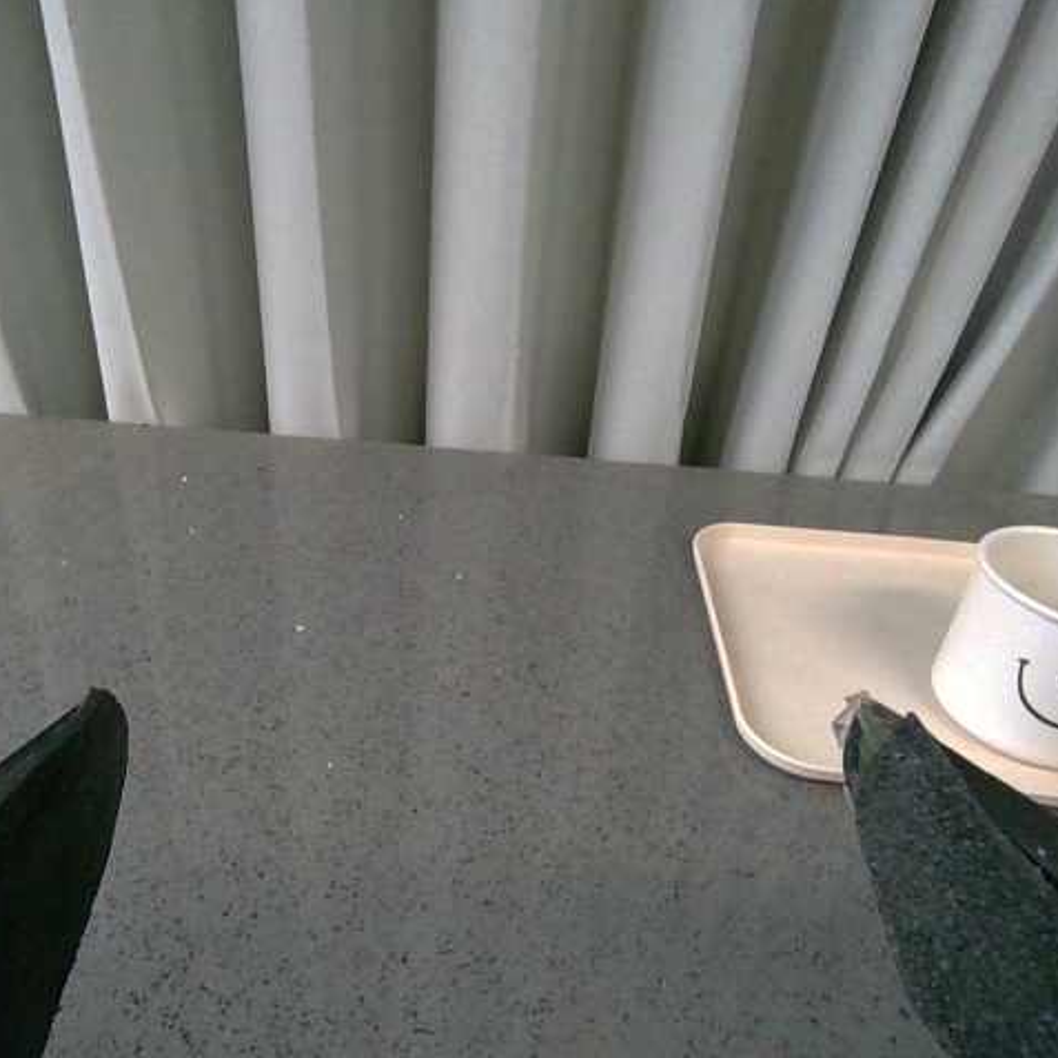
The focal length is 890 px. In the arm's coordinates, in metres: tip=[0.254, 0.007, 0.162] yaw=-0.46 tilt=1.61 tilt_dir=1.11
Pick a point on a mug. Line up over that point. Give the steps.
Mug: pixel (1034, 648)
Going straight down, the gripper lands: below the picture
Offset right in the picture ~ 0.287 m
Offset up in the picture ~ 0.249 m
Picture right, in the arm's axes = (cos(yaw), sin(yaw)) = (cos(-0.46), sin(-0.46)) = (0.896, -0.444)
Picture up, in the arm's axes = (-sin(yaw), cos(yaw)) = (0.444, 0.896)
Move = offset right * picture right + offset up * picture up = 0.287 * (0.896, -0.444) + 0.249 * (0.444, 0.896) = (0.368, 0.096) m
Target = tip + move = (0.254, 0.007) + (0.368, 0.096) = (0.622, 0.103) m
Distance to move = sqrt(0.368**2 + 0.096**2) = 0.380 m
Lined up to begin with (within 0.02 m)? 0.380 >= 0.02, so no
